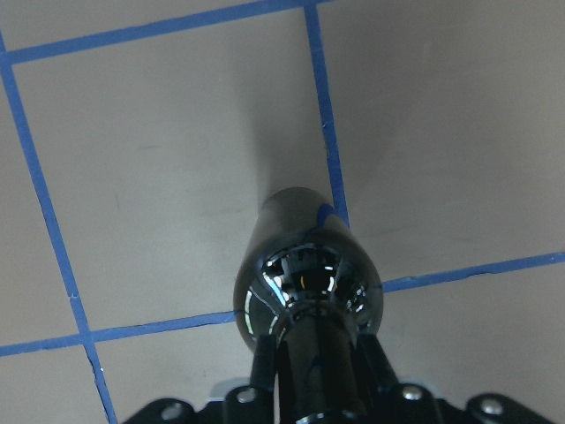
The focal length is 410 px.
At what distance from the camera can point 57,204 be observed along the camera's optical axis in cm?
33.7

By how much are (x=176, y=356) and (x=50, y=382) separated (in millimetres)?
120

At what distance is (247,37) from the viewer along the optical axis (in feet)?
1.016

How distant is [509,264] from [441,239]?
0.065 m

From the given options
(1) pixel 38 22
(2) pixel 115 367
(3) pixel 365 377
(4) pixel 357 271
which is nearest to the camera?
(3) pixel 365 377

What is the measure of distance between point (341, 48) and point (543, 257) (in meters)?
0.245

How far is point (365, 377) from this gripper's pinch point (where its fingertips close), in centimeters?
2.7

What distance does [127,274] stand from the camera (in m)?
0.350

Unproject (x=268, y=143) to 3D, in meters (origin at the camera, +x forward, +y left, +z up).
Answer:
(0.327, 0.014, 0.054)

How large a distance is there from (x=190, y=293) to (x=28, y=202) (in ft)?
0.499

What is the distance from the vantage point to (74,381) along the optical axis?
0.372 m

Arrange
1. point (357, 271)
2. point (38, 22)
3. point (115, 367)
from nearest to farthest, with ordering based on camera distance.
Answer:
point (357, 271) → point (38, 22) → point (115, 367)

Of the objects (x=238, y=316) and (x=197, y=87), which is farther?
(x=197, y=87)

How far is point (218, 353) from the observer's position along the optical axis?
367 mm

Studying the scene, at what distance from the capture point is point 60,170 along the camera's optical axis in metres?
0.330

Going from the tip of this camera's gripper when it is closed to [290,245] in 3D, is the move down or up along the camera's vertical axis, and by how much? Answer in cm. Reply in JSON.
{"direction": "up", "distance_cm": 4.3}

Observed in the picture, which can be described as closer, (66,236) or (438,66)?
(438,66)

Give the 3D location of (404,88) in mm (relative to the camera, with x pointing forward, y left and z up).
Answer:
(318, -92, 96)

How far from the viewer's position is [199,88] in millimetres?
317

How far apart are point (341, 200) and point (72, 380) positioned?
0.962 feet

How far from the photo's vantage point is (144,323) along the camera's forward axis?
1.181 feet

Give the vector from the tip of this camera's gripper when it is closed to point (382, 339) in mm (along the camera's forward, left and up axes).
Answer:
(204, -74, -56)

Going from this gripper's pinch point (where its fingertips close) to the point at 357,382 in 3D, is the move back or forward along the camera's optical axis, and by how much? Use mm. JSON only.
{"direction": "back", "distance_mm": 33}

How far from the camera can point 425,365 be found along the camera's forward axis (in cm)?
37.1

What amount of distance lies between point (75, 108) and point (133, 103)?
46mm

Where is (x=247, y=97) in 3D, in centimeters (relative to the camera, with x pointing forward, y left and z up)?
(31.9, 3.0, 8.9)

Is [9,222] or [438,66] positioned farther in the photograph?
[9,222]
